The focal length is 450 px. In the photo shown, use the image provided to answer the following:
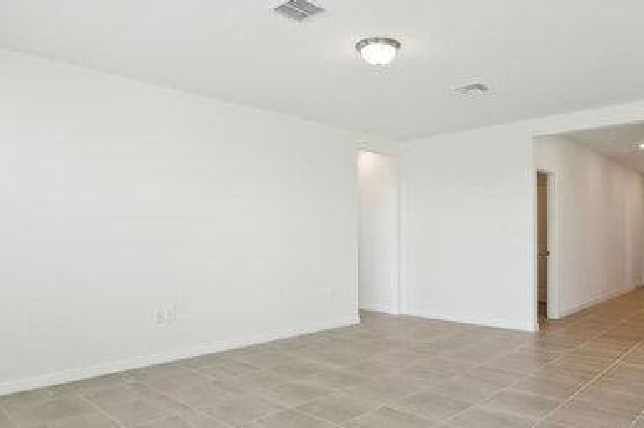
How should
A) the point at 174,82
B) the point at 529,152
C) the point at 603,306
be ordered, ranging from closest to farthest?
the point at 174,82, the point at 529,152, the point at 603,306

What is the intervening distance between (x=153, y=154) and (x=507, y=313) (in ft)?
15.4

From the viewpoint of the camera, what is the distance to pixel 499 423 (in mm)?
2795

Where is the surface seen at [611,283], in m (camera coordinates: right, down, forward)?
(5.56, 1.34, 8.15)

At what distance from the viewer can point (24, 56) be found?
13.1 feet

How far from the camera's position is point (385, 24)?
3.21m

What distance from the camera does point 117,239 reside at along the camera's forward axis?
4408mm

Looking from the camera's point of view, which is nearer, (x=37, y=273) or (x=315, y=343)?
(x=37, y=273)

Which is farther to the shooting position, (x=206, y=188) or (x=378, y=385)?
(x=206, y=188)

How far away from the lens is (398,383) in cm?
369

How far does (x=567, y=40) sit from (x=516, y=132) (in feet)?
8.54

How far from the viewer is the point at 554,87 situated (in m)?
4.44

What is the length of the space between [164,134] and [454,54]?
113 inches

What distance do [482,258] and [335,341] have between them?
7.90 feet

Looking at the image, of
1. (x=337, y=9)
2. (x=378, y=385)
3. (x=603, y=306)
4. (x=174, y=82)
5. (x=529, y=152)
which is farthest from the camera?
(x=603, y=306)

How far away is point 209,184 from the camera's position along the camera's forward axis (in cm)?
505

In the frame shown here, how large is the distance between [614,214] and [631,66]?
5.73 meters

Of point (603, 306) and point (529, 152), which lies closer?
point (529, 152)

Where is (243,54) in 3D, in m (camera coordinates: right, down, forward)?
(-0.61, -1.28, 3.86)

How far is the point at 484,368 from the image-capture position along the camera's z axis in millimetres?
4023

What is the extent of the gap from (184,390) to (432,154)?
4804mm

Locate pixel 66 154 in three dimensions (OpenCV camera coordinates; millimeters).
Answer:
(-2160, -489, 4156)

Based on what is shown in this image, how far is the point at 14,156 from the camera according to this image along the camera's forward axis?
391cm
